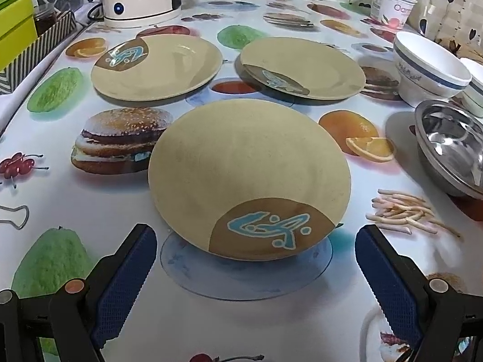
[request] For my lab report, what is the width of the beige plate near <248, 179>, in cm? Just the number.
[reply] 14.7
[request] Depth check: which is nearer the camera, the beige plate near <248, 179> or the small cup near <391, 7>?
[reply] beige plate
